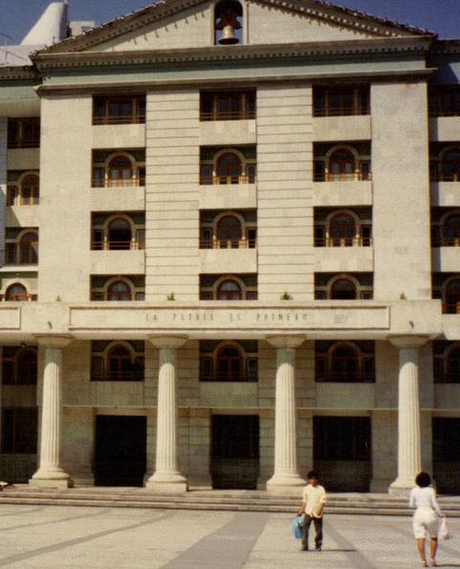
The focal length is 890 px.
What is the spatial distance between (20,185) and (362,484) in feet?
73.0

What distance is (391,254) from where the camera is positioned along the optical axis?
3964 cm

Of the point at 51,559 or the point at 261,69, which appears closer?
the point at 51,559

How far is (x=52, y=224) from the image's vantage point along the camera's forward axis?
42.3 metres

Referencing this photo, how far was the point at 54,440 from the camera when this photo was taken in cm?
3850

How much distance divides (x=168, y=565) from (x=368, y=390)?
24051mm

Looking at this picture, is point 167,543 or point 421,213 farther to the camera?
point 421,213

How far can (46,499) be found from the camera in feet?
118

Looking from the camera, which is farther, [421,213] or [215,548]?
[421,213]

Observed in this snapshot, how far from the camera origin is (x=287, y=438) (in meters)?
36.6

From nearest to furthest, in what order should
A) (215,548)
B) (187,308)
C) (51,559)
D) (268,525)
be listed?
1. (51,559)
2. (215,548)
3. (268,525)
4. (187,308)

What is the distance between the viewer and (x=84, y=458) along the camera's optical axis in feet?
135

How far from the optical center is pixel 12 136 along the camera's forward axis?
4579 cm

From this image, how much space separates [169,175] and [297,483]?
606 inches

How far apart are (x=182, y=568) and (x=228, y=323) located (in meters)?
21.6

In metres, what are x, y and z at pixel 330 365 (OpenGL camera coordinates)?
(4.53, -3.67, -39.93)

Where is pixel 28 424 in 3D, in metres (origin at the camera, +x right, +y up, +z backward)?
(-9.68, -6.73, -43.11)

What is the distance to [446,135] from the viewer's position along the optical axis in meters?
40.9

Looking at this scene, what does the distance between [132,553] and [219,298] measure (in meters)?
23.2

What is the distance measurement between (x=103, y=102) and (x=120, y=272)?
8.41m

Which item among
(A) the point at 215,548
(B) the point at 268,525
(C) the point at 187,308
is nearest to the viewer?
(A) the point at 215,548

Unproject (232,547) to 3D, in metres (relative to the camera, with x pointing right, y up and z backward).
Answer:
(0.06, -5.96, -20.15)

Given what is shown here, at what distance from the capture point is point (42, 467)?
3833 centimetres
